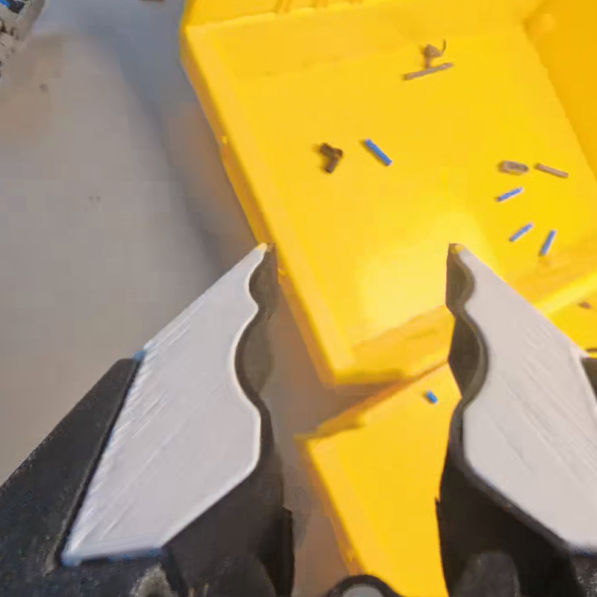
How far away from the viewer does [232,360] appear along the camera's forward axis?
0.094m

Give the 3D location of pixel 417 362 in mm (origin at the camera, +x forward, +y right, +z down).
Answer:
(208, 54, 27)

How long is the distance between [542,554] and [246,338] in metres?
0.063

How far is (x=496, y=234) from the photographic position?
0.337 m

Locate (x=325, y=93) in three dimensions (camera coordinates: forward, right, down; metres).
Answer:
(0.326, 0.022, -0.137)

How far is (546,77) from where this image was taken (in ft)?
1.215

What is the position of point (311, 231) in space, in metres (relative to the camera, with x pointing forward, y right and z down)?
(0.310, 0.012, -0.043)

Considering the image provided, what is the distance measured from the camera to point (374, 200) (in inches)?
12.64

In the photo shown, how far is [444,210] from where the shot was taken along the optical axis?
1.085 feet

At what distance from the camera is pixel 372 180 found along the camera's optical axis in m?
0.323

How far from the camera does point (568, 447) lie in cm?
6.9

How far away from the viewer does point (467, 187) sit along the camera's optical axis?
337mm

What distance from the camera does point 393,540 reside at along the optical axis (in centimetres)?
28.7
